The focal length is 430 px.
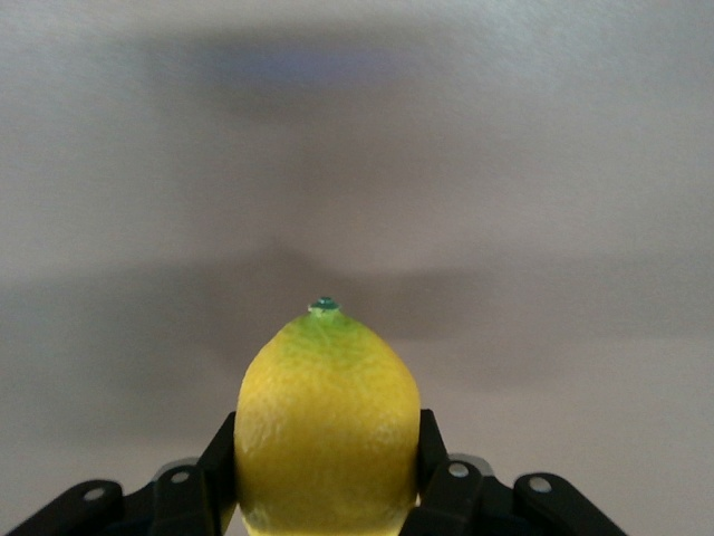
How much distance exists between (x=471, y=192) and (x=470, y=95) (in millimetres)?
39

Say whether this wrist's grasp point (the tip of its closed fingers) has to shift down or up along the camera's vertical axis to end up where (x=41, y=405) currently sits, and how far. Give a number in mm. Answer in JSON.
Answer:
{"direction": "down", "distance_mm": 27}

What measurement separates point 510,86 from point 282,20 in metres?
0.090

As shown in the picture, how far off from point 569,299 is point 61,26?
246 mm

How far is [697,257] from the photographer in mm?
189

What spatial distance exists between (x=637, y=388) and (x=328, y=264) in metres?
0.175

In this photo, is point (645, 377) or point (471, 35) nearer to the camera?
point (471, 35)

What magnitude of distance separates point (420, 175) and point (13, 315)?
23.6 centimetres

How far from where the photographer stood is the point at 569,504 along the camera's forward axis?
98mm

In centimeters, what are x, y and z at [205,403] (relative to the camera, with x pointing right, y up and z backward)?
(-9.3, -8.0, -25.9)

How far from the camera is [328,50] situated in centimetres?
16.4

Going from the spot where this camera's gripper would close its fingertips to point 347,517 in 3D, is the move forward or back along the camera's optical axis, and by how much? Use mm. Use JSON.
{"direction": "back", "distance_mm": 51}

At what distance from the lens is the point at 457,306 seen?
0.694 feet

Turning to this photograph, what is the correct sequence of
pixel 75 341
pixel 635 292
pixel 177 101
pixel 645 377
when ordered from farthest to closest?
pixel 75 341
pixel 645 377
pixel 635 292
pixel 177 101

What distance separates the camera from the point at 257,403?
123mm

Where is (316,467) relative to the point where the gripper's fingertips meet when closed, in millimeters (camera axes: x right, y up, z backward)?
(0, 9, 53)

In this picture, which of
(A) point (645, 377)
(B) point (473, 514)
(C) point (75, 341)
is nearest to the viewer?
(B) point (473, 514)

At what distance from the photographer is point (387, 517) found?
0.117 metres

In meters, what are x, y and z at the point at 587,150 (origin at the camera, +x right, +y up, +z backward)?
(0.092, 0.048, -0.173)

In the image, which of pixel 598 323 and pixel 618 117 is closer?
pixel 618 117

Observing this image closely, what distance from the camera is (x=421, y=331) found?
0.220m

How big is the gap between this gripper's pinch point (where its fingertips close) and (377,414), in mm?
52

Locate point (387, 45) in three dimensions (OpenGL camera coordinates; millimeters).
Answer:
(10, 84, -161)

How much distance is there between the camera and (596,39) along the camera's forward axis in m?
0.155

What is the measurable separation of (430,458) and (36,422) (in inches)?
11.25

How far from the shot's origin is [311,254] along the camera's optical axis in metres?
0.205

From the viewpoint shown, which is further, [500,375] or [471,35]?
[500,375]
